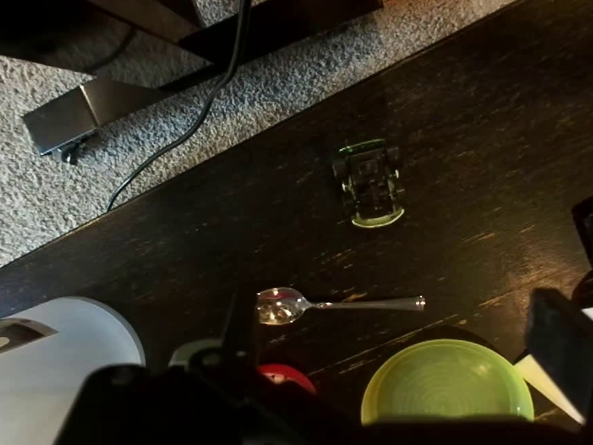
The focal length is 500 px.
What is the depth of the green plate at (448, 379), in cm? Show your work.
Actual span: about 16.8 cm
Edge pixels: (369, 382), (522, 379)
Span in pixels = sqrt((522 - 369)^2 + (382 - 379)^2) = 153 px
Distance = focal length * actual span / span in pixels = 500 * 16.8 / 153 = 54.9 cm
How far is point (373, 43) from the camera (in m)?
0.88
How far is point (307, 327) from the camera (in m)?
0.57
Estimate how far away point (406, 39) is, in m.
0.87
